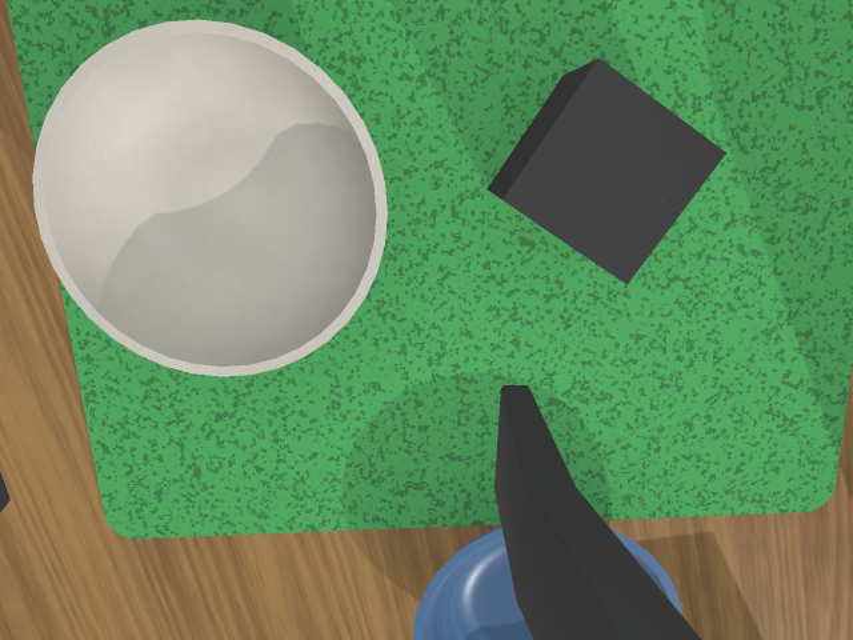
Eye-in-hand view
how far r the fingers from the bowl seen at (209, 198)
Reply in plain English.
About 10.2 centimeters straight-line.
Is the fingertip distance to the cube seen at (605, 168) shorter than 20 centimeters? (yes/no)
Yes
In the eye-in-hand camera, how far vertically is the surface at (236, 75) from the gripper's approach line? Reply in plain English.
5.3 centimeters up relative to the gripper axis.
From the hand camera, give the surface at (53, 252)'s vertical offset from the gripper centerline. Reply in plain English.
Around 1.0 centimeters up, I think.
Robot self-check: advance 14 centimeters in gripper direction; still short of the surface at (53, 252)? (yes/no)
No
how far the surface at (33, 68) from gripper fingers
Reply in plain English.
14.4 centimeters in a straight line.
tcp to the surface at (236, 75) along the approach axis, how far
Reply in plain English.
I'd say 9.5 centimeters.
